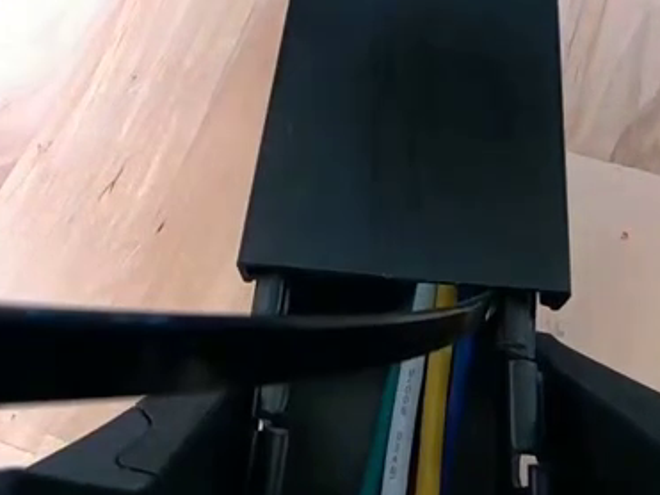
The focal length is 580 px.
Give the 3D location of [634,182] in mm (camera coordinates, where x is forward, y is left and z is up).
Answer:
(145, -78, 17)

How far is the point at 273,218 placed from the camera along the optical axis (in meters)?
0.091

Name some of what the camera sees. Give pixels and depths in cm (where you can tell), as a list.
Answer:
- cables (427, 430)
- flat black strip (38, 348): 4.0 cm

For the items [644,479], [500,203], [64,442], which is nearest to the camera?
[644,479]

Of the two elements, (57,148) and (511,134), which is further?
(57,148)

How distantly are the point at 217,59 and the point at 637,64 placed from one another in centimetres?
11.9

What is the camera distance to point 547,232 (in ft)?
0.297

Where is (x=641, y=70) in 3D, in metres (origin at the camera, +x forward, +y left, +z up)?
(0.159, -0.087, 0.049)

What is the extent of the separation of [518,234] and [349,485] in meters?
0.049

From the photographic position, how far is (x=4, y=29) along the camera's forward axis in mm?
179

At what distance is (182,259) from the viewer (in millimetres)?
143

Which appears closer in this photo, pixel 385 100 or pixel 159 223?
pixel 385 100

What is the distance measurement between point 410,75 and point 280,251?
0.130 ft

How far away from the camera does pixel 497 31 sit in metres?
0.106

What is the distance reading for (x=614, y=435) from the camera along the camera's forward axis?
0.072 m

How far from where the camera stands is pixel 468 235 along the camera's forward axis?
9.0 cm

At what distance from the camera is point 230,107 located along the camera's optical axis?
0.162 metres
